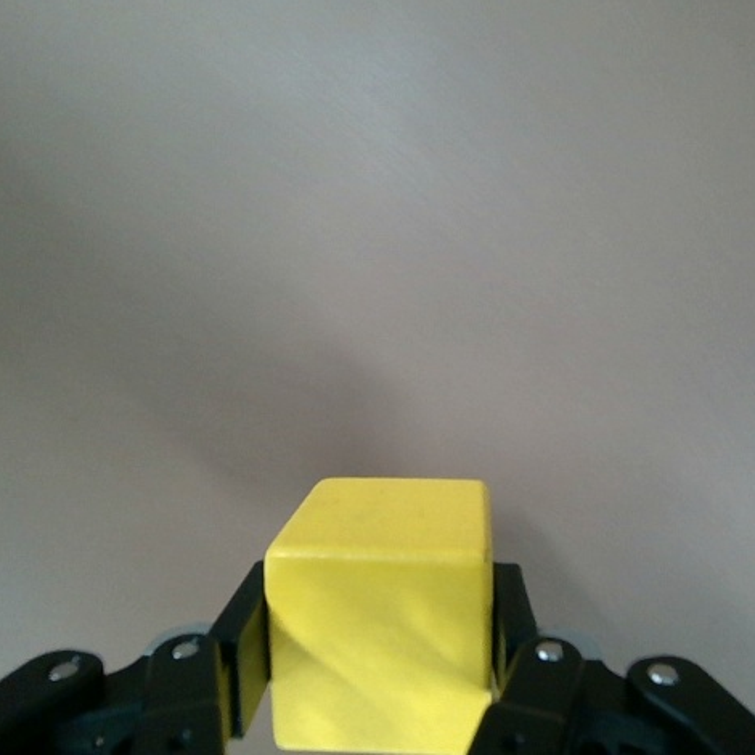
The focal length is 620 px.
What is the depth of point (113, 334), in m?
0.243
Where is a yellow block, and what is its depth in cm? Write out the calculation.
Position in the image: (379, 566)
Edges: (270, 616), (490, 616)
Size in pixels = 490 − 270 = 220 px
Actual size ≈ 4.6 cm
Depth = focal length × actual size / size in pixels = 620 × 4.6 / 220 = 13.0 cm
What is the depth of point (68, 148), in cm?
23.8
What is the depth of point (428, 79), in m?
0.222
